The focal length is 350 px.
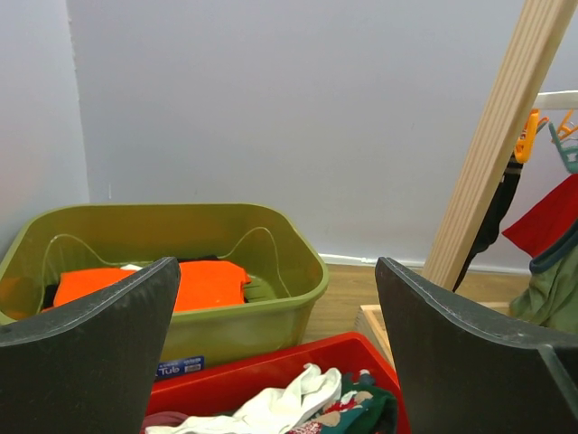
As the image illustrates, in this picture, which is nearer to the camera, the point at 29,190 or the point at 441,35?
the point at 29,190

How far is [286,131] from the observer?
72.0 centimetres

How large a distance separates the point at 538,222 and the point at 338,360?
568mm

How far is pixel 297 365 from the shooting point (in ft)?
1.522

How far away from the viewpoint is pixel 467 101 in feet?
2.413

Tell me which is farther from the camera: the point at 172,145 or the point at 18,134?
the point at 172,145

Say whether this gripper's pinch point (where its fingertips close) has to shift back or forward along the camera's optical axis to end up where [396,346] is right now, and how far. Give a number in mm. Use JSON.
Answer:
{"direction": "back", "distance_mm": 25}

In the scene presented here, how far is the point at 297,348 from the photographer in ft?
1.525

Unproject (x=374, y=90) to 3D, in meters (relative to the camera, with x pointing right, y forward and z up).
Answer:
(0.166, 0.704, 0.261)

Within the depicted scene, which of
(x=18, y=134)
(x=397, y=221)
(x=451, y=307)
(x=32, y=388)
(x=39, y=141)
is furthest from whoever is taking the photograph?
(x=397, y=221)

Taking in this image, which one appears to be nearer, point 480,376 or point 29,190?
point 480,376

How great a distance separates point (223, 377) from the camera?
415mm

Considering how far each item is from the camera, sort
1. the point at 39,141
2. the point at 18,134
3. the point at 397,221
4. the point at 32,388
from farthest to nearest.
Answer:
the point at 397,221 → the point at 39,141 → the point at 18,134 → the point at 32,388

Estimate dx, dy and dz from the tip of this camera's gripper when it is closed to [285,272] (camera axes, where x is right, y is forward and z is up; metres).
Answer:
(-0.003, 0.460, -0.069)

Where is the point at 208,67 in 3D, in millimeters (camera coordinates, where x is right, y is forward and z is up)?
(-153, 648, 284)

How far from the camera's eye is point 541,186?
0.853 metres

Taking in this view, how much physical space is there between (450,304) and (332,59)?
0.665 m

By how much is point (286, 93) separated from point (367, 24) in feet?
0.628

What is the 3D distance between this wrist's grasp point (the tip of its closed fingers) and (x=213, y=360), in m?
0.323

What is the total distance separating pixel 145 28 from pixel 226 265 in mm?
433

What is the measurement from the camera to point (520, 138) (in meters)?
0.445

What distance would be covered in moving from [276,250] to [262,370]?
234mm

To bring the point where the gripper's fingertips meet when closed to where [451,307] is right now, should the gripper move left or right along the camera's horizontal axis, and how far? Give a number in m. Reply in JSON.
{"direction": "right", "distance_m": 0.047}

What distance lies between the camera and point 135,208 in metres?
0.569

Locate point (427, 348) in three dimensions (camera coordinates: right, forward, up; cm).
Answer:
(3.7, 9.5, -3.4)

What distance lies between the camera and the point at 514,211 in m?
0.876

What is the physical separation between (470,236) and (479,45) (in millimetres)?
488
